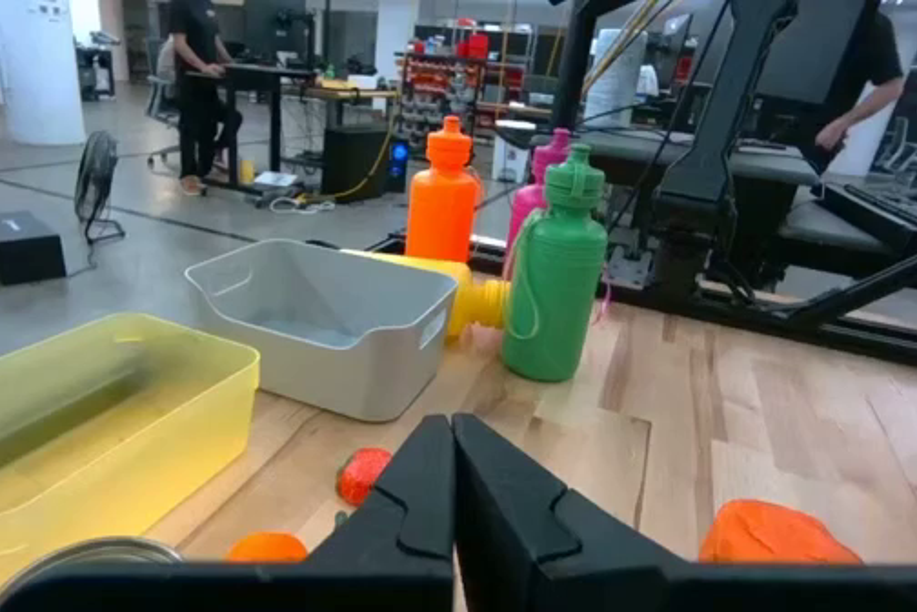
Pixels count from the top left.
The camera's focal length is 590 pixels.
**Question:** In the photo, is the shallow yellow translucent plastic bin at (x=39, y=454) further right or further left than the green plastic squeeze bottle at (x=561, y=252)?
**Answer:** Left.

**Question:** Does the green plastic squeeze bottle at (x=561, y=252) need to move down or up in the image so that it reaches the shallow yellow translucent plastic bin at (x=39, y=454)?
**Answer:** Down.

